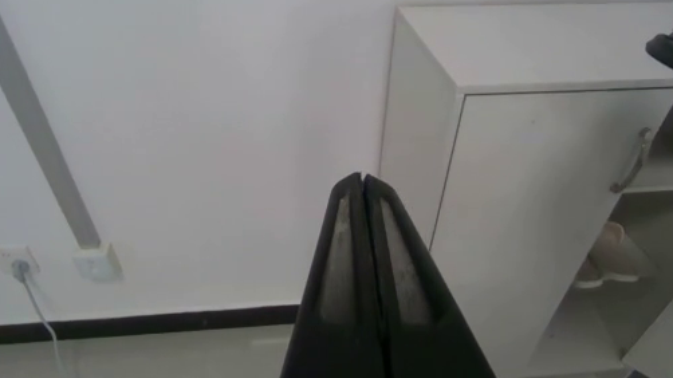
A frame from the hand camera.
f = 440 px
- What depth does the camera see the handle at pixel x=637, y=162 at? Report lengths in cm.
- About 57.6 centimeters.
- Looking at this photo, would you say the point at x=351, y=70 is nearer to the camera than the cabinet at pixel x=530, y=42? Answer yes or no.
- No.
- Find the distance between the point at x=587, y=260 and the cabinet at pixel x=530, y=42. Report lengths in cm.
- About 49.9 centimeters.
